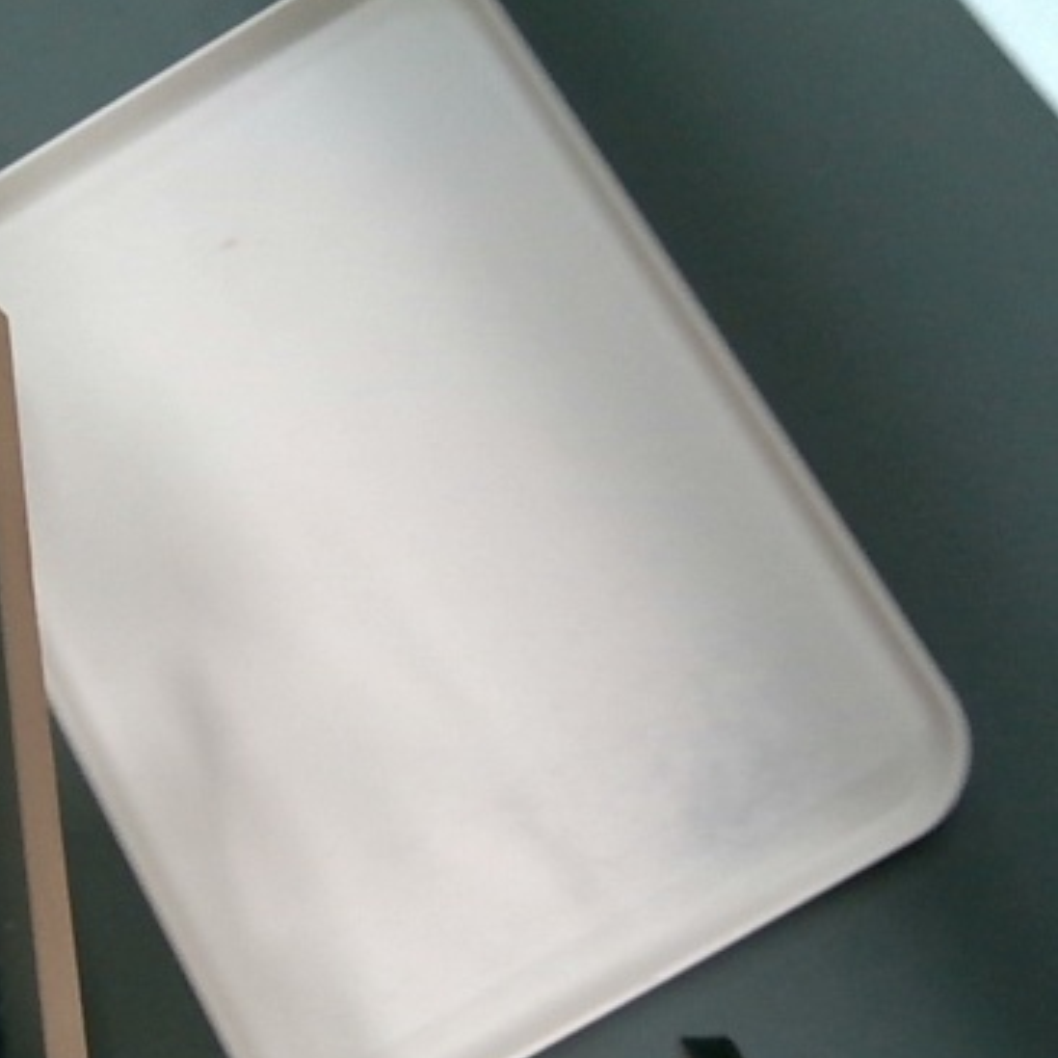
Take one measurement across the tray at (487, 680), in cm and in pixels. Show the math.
Physical size ≈ 38.8 cm
Opposite edges: (140, 89), (652, 985)
Apparent size = √((652 − 140)² + (985 − 89)²) = 1032 px
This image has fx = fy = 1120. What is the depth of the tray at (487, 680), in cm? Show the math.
Distance from the camera = focal length × physical size / apparent size = 1120 × 38.8 / 1032 = 42.1 cm
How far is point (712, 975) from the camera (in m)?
0.378
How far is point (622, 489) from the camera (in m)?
0.401
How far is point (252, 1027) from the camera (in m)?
0.391
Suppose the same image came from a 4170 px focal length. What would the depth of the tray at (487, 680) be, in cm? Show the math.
Distance from the camera = focal length × physical size / apparent size = 4170 × 38.8 / 1032 = 156.8 cm
